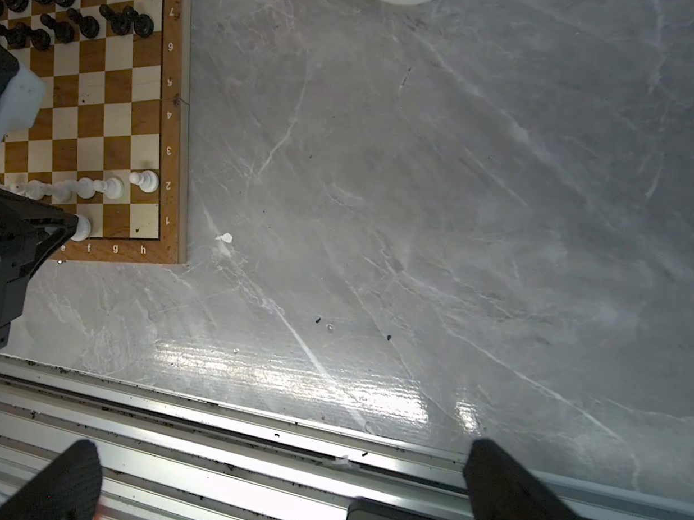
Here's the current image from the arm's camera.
Prompt: I want to know how far the surface at <500, 181> is from the camera.
Response: 0.270 m

Prompt: The surface at <168, 380> — depth?
Response: 0.294 m

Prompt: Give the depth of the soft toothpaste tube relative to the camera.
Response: not in the image

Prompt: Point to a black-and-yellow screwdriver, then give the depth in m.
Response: black-and-yellow screwdriver not found

Prompt: Estimate depth: the board.
Response: 0.269 m

